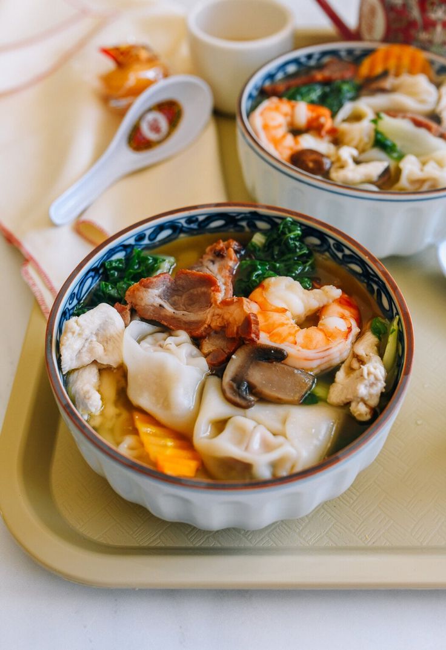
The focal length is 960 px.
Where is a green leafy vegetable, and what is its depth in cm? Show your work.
Location: (123, 277)
Edges: (73, 312), (168, 256)
Span in pixels = sqrt((168 - 73)^2 + (312 - 256)^2) = 110 px
True span ≈ 5.3 cm
Depth = focal length * true span / span in pixels = 960 * 5.3 / 110 = 46.3 cm
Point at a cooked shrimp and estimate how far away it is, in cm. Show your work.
Location: (312, 337)
Edges: (252, 293), (351, 346)
Span in pixels = sqrt((351 - 252)^2 + (346 - 293)^2) = 112 px
True span ≈ 5.1 cm
Depth = focal length * true span / span in pixels = 960 * 5.1 / 112 = 43.7 cm
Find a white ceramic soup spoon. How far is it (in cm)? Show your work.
Location: (142, 140)
Edges: (52, 220), (206, 82)
Span in pixels = sqrt((206 - 52)^2 + (220 - 82)^2) = 207 px
True span ≈ 12.8 cm
Depth = focal length * true span / span in pixels = 960 * 12.8 / 207 = 59.4 cm
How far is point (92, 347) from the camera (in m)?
0.42
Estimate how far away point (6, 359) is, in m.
0.51
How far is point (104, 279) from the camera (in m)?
0.46
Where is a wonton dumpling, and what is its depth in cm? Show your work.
Location: (261, 436)
Edges: (193, 435), (332, 437)
Span in pixels = sqrt((332 - 193)^2 + (437 - 435)^2) = 139 px
True span ≈ 5.8 cm
Depth = focal length * true span / span in pixels = 960 * 5.8 / 139 = 40.1 cm
